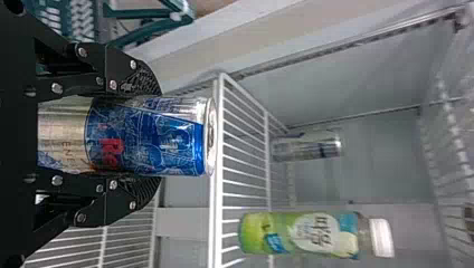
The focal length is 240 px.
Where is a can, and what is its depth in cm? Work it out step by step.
Location: (143, 135)
Edges: (127, 99), (127, 171)
Apparent span = 171 - 99 = 72 px
Real span ≈ 4.4 cm
Depth = focal length * real span / apparent span = 240 * 4.4 / 72 = 14.7 cm
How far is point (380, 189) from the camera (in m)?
0.520
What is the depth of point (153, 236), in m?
0.748
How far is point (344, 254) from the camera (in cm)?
26.7
